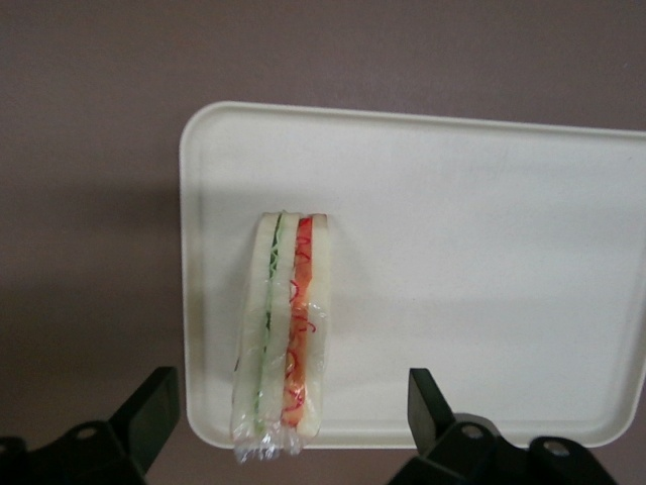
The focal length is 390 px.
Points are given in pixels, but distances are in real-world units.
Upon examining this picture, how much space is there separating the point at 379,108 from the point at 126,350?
264mm

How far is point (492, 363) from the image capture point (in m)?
0.33

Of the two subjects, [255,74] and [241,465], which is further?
[241,465]

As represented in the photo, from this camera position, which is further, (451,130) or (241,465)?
(241,465)

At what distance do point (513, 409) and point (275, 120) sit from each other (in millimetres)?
311

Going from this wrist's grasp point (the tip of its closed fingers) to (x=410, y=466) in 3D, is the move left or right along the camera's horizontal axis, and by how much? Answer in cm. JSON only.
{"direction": "right", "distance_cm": 3.1}

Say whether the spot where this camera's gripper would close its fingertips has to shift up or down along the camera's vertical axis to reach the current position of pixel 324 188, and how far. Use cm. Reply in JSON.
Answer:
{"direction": "up", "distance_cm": 9.5}

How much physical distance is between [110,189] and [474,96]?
0.875ft

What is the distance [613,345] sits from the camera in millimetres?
330

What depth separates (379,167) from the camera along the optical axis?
0.28 m

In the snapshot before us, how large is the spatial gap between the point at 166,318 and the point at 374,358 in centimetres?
16.8

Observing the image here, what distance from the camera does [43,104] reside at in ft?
0.85

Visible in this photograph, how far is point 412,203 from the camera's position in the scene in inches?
11.46

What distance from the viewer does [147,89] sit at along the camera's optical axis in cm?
26.2

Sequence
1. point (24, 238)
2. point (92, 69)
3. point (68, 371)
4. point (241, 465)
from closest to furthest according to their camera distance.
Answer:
1. point (92, 69)
2. point (24, 238)
3. point (68, 371)
4. point (241, 465)

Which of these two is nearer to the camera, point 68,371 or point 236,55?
point 236,55

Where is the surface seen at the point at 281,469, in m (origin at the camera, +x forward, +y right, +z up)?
(0.339, -0.039, -0.192)

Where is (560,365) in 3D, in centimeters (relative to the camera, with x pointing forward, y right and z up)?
(33.2, 20.1, -10.0)

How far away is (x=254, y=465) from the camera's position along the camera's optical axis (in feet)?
1.10

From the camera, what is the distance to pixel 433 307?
312 mm

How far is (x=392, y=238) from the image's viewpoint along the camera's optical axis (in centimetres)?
29.6

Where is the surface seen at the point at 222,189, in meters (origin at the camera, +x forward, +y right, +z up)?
(0.279, -0.074, 0.042)

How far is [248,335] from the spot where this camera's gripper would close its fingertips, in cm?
6.3

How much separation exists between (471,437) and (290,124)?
0.23 m

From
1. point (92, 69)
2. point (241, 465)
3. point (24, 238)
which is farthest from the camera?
point (241, 465)

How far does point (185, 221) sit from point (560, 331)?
1.028 feet

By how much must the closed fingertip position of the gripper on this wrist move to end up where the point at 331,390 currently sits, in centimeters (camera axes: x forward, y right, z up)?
(15.9, 1.7, -6.5)
